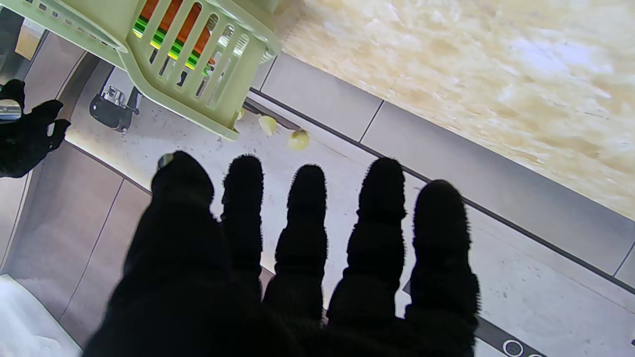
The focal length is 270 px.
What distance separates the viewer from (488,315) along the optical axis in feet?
1.601

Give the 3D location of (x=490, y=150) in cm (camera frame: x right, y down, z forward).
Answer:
(34.2, -6.1, 48.6)

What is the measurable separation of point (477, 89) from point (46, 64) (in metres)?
0.963

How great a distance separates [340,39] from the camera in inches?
14.46

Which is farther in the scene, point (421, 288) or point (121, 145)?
point (121, 145)

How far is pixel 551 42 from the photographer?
19.1 cm

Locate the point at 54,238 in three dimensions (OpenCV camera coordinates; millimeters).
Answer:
(-659, 142, 712)

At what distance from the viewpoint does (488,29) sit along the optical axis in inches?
8.38

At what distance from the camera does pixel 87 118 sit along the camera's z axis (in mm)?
652

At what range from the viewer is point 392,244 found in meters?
0.105

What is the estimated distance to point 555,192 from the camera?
1.527 ft

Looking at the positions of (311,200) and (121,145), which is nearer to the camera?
(311,200)

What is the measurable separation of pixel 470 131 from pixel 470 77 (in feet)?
0.537

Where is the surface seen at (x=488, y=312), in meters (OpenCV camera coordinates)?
(0.340, 0.231, 0.488)

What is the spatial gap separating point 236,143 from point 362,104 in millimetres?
276

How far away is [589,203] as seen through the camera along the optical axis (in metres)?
0.455

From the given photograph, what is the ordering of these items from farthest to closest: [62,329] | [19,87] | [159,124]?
1. [62,329]
2. [159,124]
3. [19,87]

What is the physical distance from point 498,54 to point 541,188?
36.5 cm

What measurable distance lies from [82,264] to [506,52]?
940 mm

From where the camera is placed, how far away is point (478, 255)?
492 millimetres

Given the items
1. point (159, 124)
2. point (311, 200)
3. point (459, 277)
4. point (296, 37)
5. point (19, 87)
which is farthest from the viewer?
point (159, 124)

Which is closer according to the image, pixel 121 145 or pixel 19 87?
pixel 19 87

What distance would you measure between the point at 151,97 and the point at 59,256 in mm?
700
